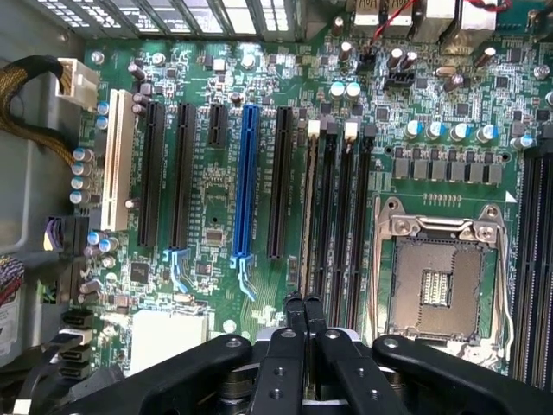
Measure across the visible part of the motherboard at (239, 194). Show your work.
Actual size: about 27.1 cm
Endpoints: (72, 195), (521, 194)
Size in pixels = sqrt((521 - 72)^2 + (195 - 194)^2) = 449 px
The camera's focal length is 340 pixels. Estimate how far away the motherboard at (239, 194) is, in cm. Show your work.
Distance from the camera = focal length * actual size / size in pixels = 340 * 27.1 / 449 = 20.5 cm
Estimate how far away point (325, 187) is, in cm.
20.3
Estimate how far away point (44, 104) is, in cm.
20.4
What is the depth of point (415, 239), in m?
0.20
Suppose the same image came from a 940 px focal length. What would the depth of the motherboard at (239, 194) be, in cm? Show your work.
Distance from the camera = focal length * actual size / size in pixels = 940 * 27.1 / 449 = 56.7 cm
